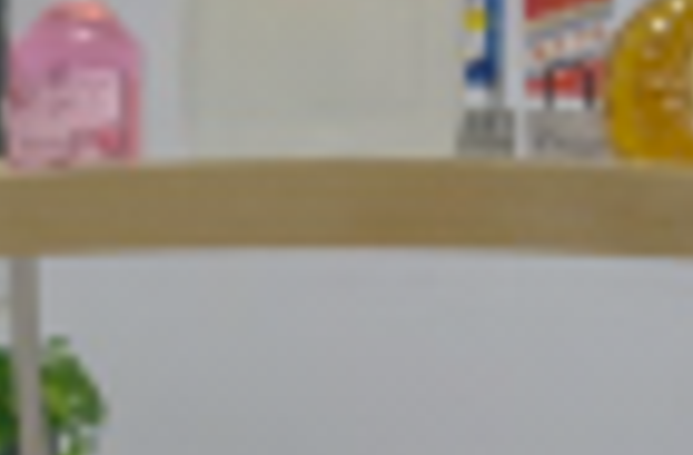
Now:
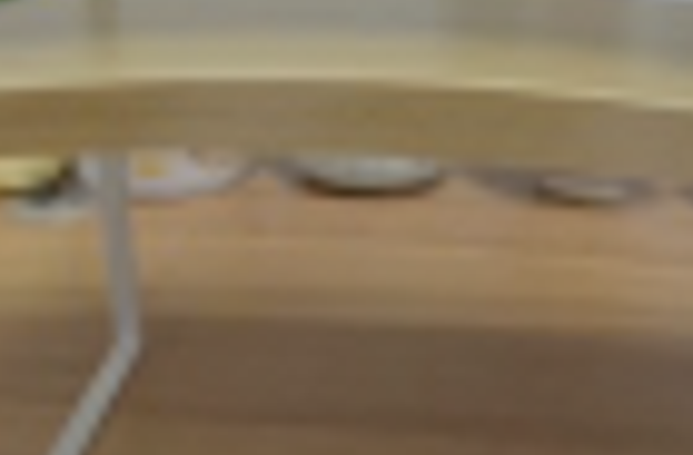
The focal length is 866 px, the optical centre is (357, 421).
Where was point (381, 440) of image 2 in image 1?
out of view
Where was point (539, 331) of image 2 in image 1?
out of view
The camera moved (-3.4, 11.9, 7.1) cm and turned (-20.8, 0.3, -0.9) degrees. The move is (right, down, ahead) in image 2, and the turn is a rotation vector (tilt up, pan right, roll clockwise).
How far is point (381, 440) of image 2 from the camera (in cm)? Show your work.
Same point in image 1: out of view, so can't triangulate
Estimated depth ≈ 31.2 cm
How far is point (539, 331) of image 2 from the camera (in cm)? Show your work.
Same point in image 1: out of view, so can't triangulate
Estimated depth ≈ 38.8 cm
